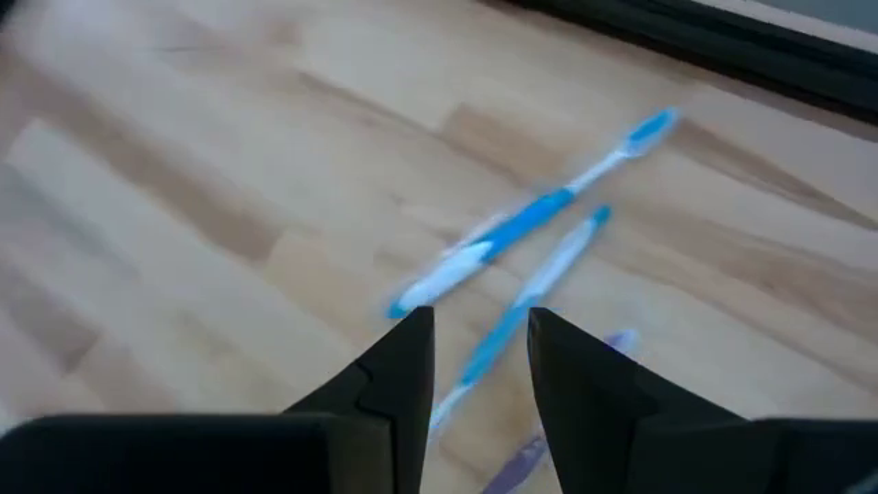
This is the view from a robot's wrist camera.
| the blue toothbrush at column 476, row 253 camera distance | 24.1 cm |
